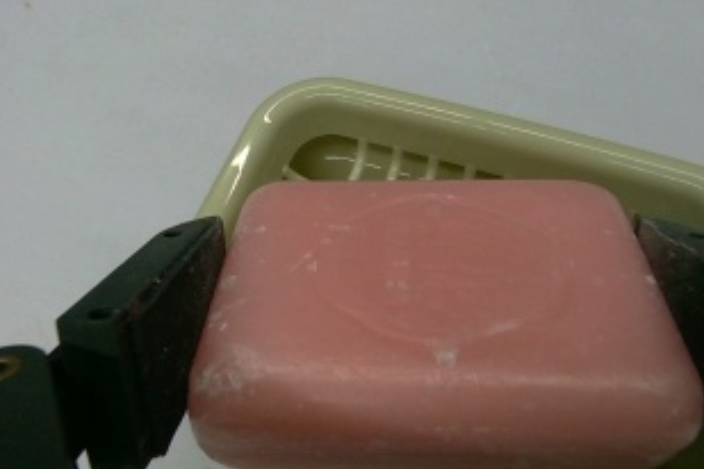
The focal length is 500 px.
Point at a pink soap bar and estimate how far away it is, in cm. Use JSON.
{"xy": [440, 338], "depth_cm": 7.0}
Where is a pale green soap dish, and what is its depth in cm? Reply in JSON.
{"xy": [340, 128], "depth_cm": 13.3}
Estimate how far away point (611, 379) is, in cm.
6.7
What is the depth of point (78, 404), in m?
0.06
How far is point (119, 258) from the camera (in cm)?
14.9
